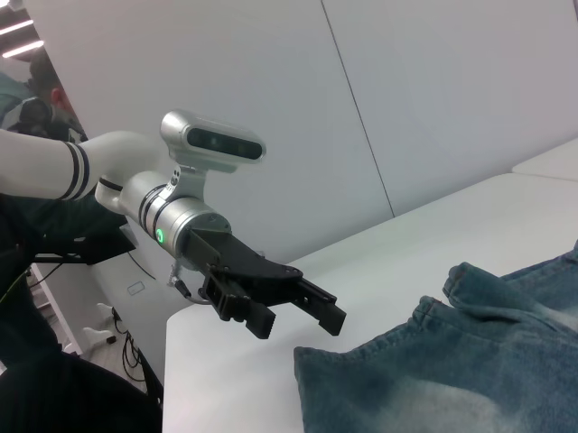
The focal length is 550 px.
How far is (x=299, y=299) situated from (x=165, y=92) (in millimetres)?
474

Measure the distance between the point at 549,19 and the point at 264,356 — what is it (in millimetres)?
711

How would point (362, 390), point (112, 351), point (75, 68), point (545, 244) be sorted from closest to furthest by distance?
point (362, 390)
point (545, 244)
point (75, 68)
point (112, 351)

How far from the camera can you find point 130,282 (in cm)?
151.7

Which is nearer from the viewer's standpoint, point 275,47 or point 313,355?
point 313,355

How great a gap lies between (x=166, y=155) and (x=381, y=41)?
0.372 m

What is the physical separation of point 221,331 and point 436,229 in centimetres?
32.2

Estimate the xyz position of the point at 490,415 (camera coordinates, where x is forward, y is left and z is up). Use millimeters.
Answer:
(364, -129, -131)

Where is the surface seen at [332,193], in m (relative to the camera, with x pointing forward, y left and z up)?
(0.882, -0.061, 0.039)

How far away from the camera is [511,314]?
43.5 cm

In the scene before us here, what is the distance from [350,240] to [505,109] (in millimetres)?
338

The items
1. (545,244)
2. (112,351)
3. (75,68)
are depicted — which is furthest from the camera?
(112,351)

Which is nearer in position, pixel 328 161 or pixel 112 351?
pixel 328 161

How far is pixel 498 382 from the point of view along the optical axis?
1.282ft

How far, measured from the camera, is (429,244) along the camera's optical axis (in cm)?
71.1

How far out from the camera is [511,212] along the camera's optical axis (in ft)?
2.335

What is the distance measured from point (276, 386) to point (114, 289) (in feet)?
3.673

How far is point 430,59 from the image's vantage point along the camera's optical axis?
2.843ft

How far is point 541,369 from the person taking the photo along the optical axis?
38.4 centimetres

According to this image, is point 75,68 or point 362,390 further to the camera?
point 75,68

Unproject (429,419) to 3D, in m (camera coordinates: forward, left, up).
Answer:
(0.382, -0.093, -0.140)

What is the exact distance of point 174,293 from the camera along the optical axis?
849mm

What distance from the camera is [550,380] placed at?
37.3 cm
